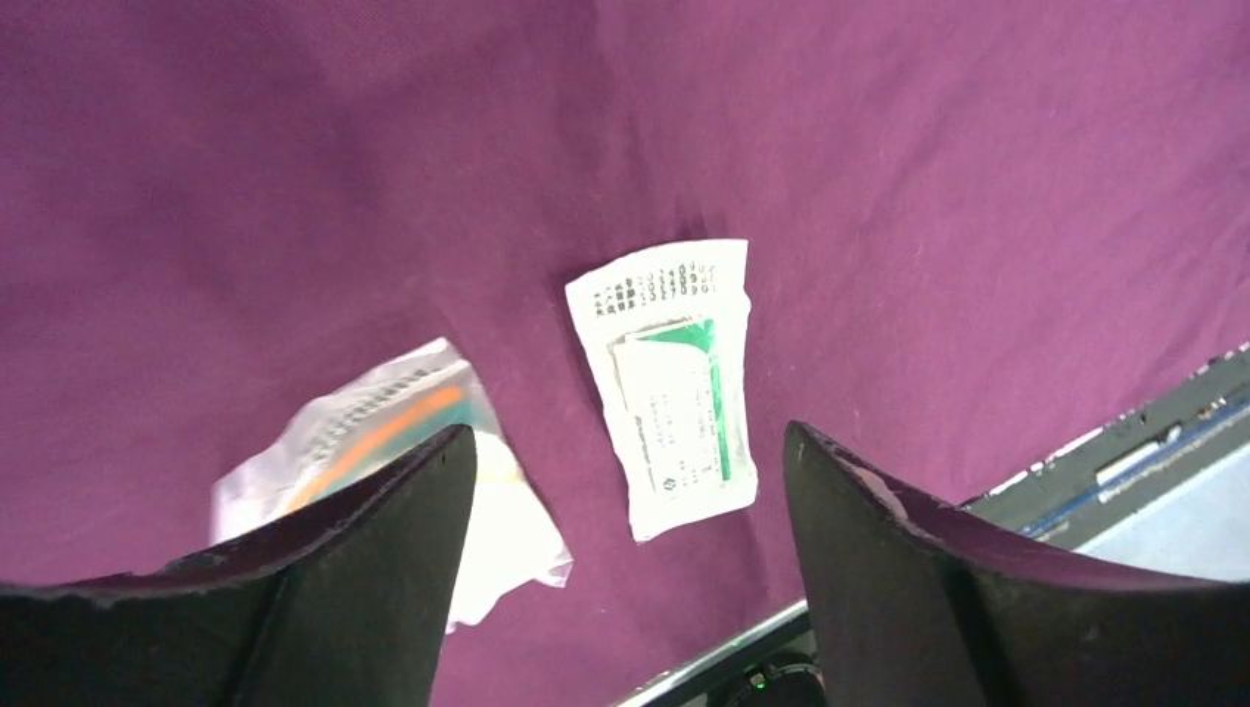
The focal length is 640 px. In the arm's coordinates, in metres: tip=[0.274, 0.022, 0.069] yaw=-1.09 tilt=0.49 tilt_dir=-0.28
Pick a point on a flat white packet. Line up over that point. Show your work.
Flat white packet: at (671, 391)
Where the gripper would land: (556, 317)
Error right in the picture ≈ 0.039 m
Error up in the picture ≈ -0.034 m
Picture right, in the arm's axes = (cos(yaw), sin(yaw)) = (cos(-1.09), sin(-1.09)) = (0.462, -0.887)
Picture up, in the arm's axes = (-sin(yaw), cos(yaw)) = (0.887, 0.462)
Move = error right × picture right + error up × picture up = 0.039 × (0.462, -0.887) + (-0.034) × (0.887, 0.462) = (-0.012, -0.050) m
Goal = tip + move = (0.274, 0.022) + (-0.012, -0.050) = (0.262, -0.028) m
Distance to move = √((-0.012)² + (-0.050)²) = 0.051 m
Lined up before the move (within 0.02 m)? 0.051 ≥ 0.02, so no
